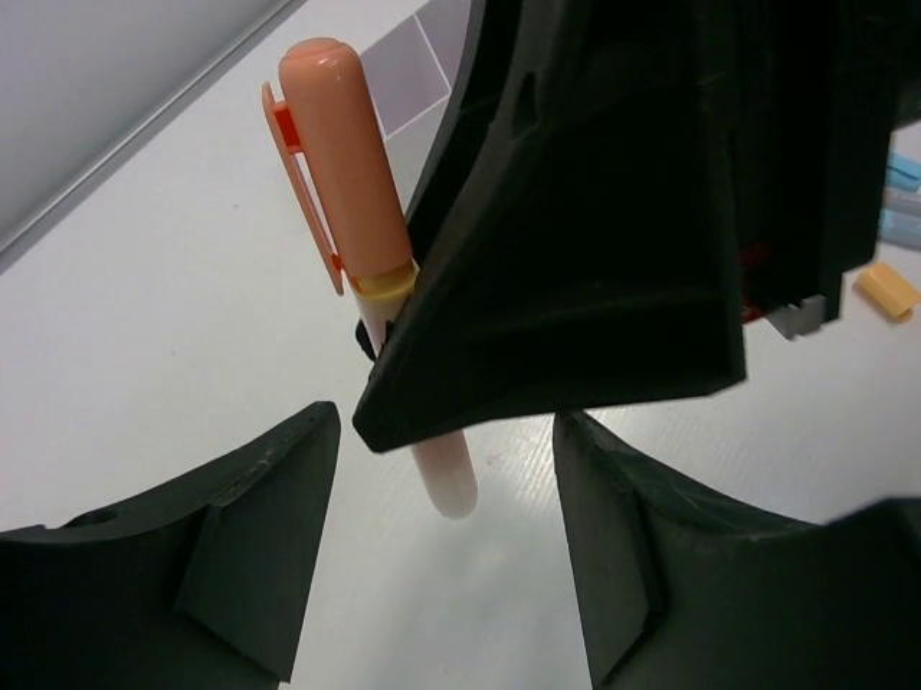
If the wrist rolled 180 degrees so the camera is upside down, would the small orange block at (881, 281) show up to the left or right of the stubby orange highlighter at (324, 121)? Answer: left
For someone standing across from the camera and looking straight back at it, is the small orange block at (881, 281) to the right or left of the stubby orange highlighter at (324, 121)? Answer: left
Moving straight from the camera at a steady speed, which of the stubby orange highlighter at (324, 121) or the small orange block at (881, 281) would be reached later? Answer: the small orange block
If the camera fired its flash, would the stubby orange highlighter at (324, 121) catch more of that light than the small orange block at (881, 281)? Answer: yes
